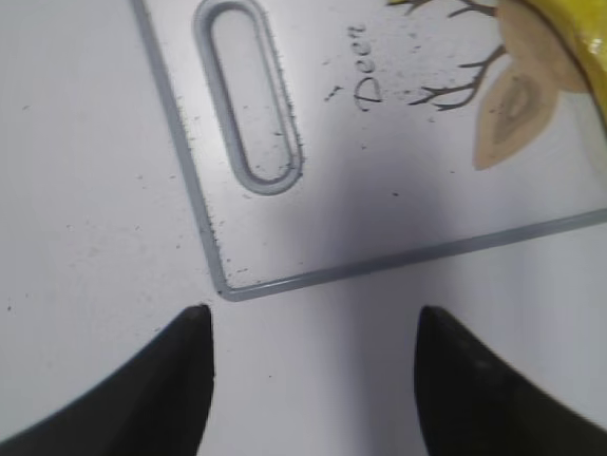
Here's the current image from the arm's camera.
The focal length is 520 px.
The spot at pixel (518, 301) is at a depth of 12.2 in.
The estimated depth of the spot at pixel (267, 17) from the camera is 10.8 in.
The estimated depth of the spot at pixel (499, 285) from the camera is 12.1 in.
The direct distance between the spot at pixel (265, 115) and the spot at pixel (518, 301) works out to 7.2 in.
The 3D distance between the spot at pixel (267, 17) and the spot at pixel (499, 285) comes to 7.9 in.
The spot at pixel (233, 78) lies at roughly 11.1 in from the camera.
